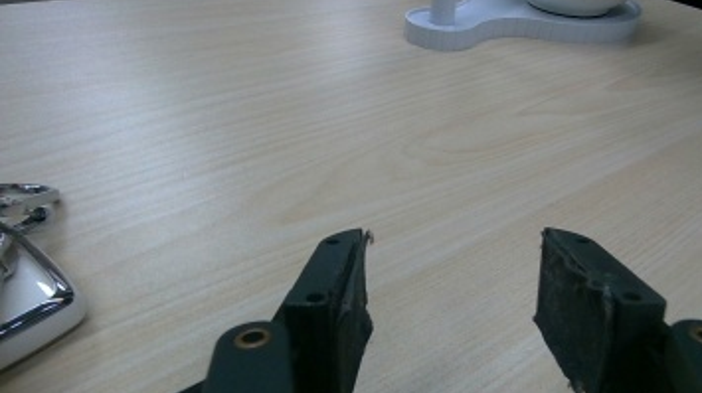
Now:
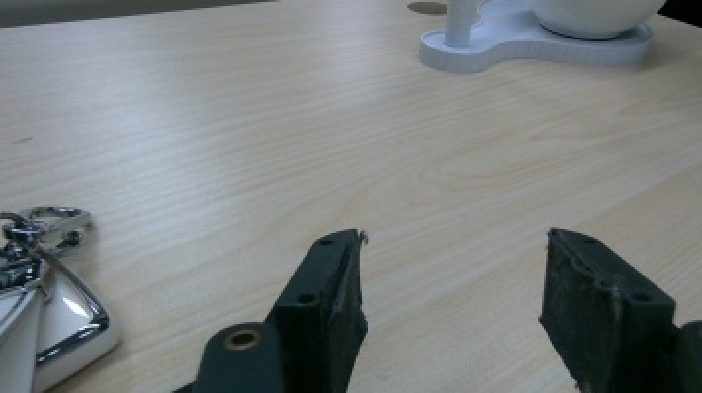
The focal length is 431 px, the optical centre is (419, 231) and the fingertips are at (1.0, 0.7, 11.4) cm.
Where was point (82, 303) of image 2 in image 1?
[45, 278]
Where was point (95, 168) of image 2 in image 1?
[65, 146]
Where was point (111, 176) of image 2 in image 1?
[82, 154]
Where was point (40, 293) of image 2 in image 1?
[1, 268]
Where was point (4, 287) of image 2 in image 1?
out of view
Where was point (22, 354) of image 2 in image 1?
out of view
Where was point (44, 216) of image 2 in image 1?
[8, 192]
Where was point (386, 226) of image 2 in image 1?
[368, 199]
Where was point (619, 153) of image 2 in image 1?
[607, 127]
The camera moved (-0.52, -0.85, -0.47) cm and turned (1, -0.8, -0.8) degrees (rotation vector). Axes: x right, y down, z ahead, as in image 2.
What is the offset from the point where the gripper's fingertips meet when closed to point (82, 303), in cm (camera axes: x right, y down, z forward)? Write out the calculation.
In image 1: (45, 278)
Lens distortion: small
Without the rotation = (45, 278) rotated by (-1, 0.8, 0.8) degrees = (54, 280)
Parallax in x = 54 - 82 = -28 px
Pixels from centre = 54 - 419 = -365 px
Depth = (focal length * move right - pixels from centre * move ahead) / parallax = (431 * (-0.52) - (-365) * (-0.47)) / (-28) = (-224.12 - 171.55) / (-28) = -395.67 / (-28) = 14.1 cm
Right of the camera ≈ -11.2 cm
Down from the camera ≈ 2.4 cm
From the fingertips = (right, down, depth) - fingertips = (-11.2, 2.4, 14.1) - (1.0, 0.7, 11.4) = (-12.2, 1.7, 2.7) cm
Would closing now pinch that exact spot? no
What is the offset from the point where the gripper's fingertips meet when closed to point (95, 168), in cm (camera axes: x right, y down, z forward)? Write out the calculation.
In image 1: (65, 146)
Lens distortion: small
Without the rotation = (65, 146) rotated by (-1, 0.8, 0.8) degrees = (77, 150)
Parallax in x = 77 - 95 = -18 px
Pixels from centre = 77 - 419 = -342 px
Depth = (focal length * move right - pixels from centre * move ahead) / parallax = (431 * (-0.52) - (-342) * (-0.47)) / (-18) = (-224.12 - 160.74) / (-18) = -384.86 / (-18) = 21.4 cm
Right of the camera ≈ -16.3 cm
Down from the camera ≈ -3.2 cm
From the fingertips = (right, down, depth) - fingertips = (-16.3, -3.2, 21.4) - (1.0, 0.7, 11.4) = (-17.3, -3.9, 10.0) cm
Would closing now pinch that exact spot? no
